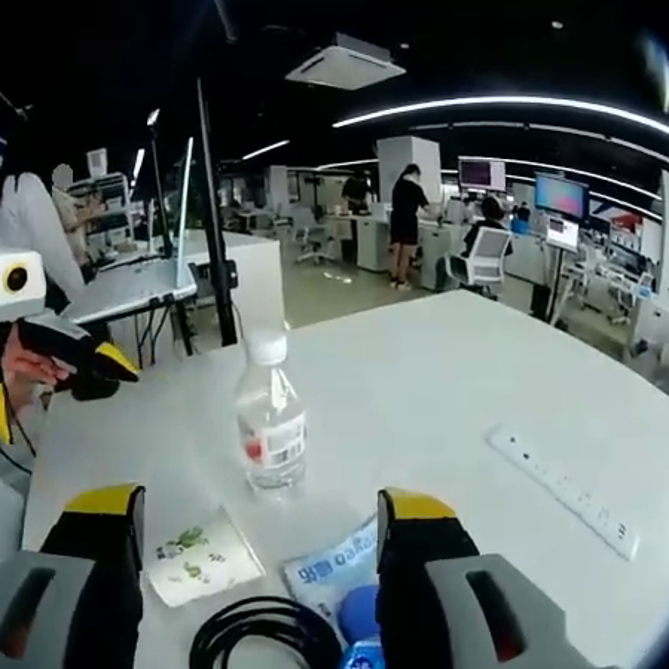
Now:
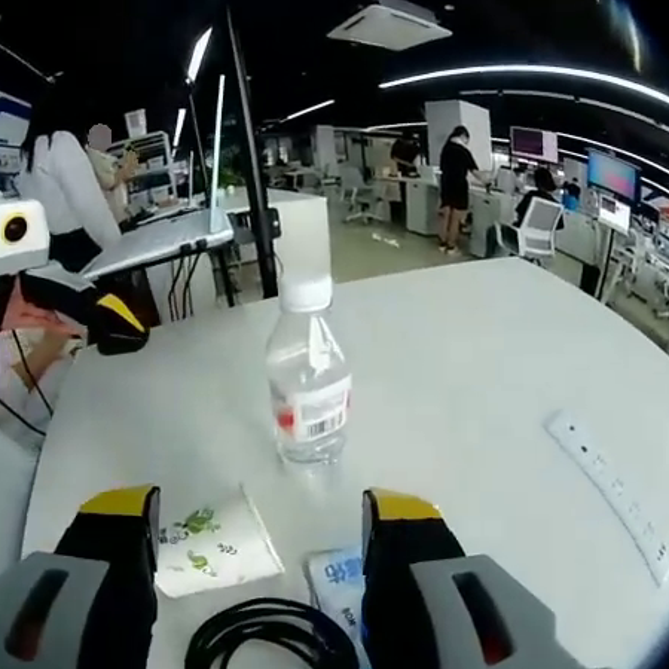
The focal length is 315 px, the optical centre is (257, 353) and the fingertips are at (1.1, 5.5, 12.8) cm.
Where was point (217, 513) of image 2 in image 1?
[205, 530]
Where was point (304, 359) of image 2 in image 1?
[266, 400]
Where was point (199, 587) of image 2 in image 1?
[196, 594]
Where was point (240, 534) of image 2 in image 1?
[225, 546]
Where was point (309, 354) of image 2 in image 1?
[271, 397]
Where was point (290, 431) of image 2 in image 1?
[258, 461]
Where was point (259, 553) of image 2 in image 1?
[244, 560]
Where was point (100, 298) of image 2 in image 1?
[97, 346]
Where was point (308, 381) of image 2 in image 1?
[272, 418]
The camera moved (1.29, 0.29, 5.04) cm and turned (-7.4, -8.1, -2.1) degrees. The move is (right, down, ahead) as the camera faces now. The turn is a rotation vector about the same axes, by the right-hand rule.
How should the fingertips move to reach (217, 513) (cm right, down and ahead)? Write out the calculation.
Same point in image 1: (205, 530)
Lens distortion: too large to triangulate
Depth by eye: about 18.2 cm
Right of the camera: about -2.6 cm
Down from the camera: about 10.3 cm
From the fingertips = (right, down, depth) - fingertips = (-2.6, 10.3, 18.2) - (1.1, 5.5, 12.8) = (-3.7, 4.8, 5.4) cm
If I closed now, would that point be between the fingertips? no
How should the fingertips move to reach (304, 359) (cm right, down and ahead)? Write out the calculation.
Same point in image 1: (266, 400)
Lens distortion: small
Without the rotation = (266, 400) rotated by (7.4, 8.1, 2.1) degrees = (310, 360)
Parallax in x = 310 - 304 = 6 px, too small to triangulate
Depth by eye: about 19.0 cm
Right of the camera = (x - centre x) * depth / focal length = (304 - 257) * 19.0 / 315 = 2.8 cm
Down from the camera = (y - centre y) * depth / focal length = (359 - 353) * 19.0 / 315 = 0.4 cm
From the fingertips = (right, down, depth) - fingertips = (2.8, 0.4, 19.0) - (1.1, 5.5, 12.8) = (1.7, -5.1, 6.2) cm
If I closed now, would that point be between the fingertips? no
